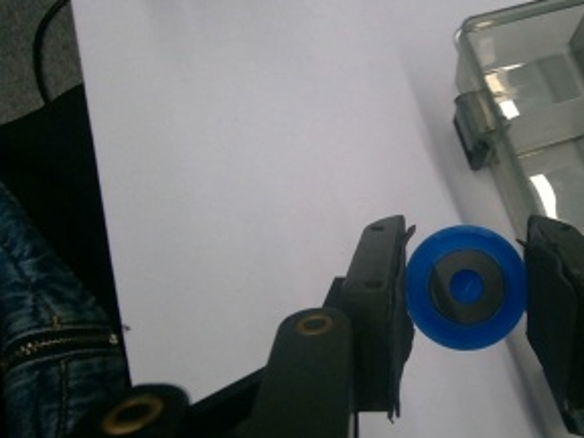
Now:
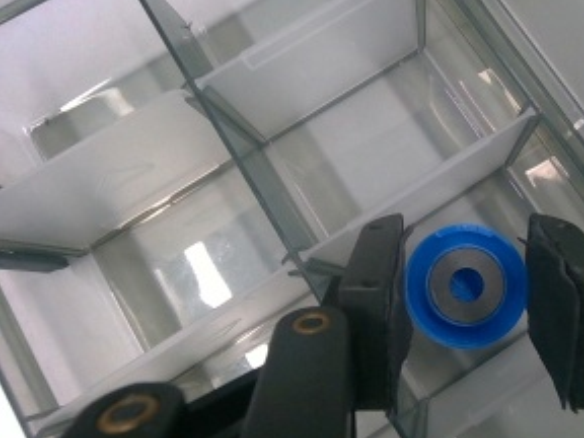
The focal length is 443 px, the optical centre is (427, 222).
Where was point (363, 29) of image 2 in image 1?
out of view
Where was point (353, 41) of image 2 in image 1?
out of view
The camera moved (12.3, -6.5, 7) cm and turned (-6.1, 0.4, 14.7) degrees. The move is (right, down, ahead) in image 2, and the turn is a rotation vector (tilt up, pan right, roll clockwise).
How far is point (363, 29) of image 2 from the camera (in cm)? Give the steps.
Match in image 1: out of view, so can't triangulate
Depth by eye ≈ 11.9 cm
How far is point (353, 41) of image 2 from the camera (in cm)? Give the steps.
Match in image 1: out of view, so can't triangulate
Depth by eye ≈ 12.2 cm
